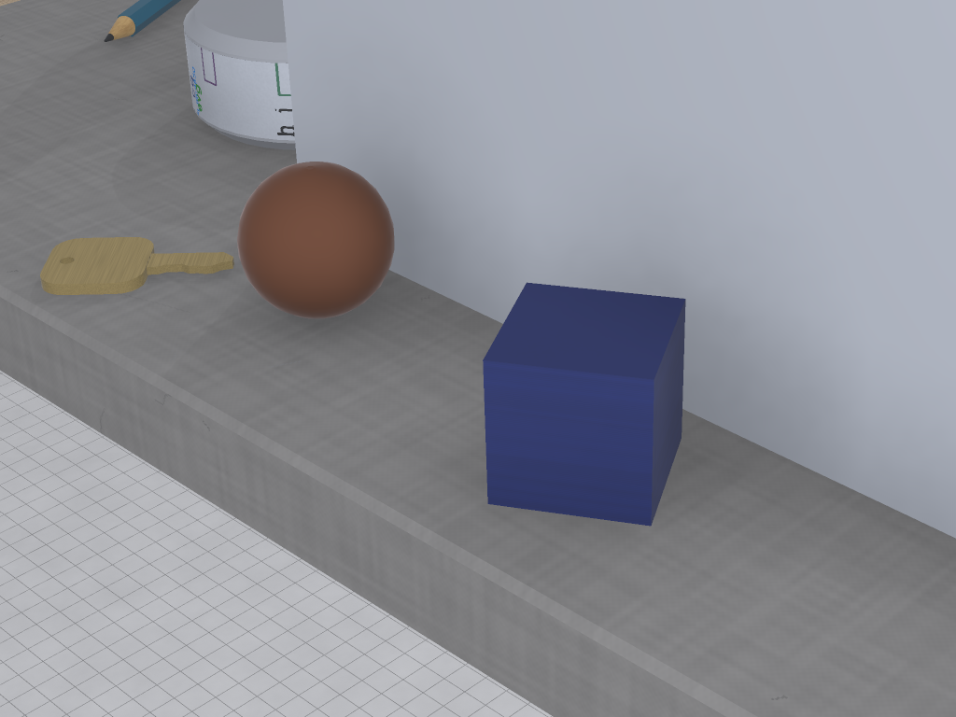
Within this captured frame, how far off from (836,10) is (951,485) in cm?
9.9

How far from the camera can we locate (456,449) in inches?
15.81

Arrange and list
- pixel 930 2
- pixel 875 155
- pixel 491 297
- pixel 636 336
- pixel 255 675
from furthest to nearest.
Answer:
pixel 255 675 > pixel 491 297 > pixel 636 336 > pixel 875 155 > pixel 930 2

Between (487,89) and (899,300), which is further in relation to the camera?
(487,89)

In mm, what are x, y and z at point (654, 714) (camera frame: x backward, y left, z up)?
(-339, -34, -68)

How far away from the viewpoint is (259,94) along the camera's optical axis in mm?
544

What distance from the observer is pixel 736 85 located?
1.199ft

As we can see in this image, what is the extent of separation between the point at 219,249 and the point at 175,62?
15.6cm

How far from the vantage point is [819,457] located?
387mm

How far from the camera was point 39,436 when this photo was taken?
7.133 feet

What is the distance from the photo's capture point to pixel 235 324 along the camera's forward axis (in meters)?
0.457

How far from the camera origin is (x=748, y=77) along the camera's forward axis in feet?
1.189

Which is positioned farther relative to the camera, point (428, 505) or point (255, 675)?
point (255, 675)

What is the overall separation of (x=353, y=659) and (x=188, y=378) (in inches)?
54.52

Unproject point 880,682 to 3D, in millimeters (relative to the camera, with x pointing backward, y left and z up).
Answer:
(-328, -74, -60)

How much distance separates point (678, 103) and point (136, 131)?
0.247 meters

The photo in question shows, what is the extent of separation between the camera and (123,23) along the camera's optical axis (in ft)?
2.114
